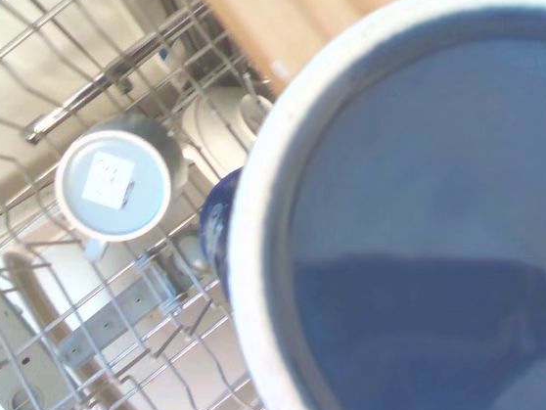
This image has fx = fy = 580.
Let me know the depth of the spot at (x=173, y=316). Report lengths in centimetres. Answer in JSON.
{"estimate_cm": 47.0}
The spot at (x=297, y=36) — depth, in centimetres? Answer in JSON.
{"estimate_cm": 21.2}
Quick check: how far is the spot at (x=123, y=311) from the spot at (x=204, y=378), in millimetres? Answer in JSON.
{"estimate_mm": 275}
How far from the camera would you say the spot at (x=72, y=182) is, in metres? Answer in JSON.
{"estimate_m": 0.405}
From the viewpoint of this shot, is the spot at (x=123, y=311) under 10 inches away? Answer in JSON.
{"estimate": false}
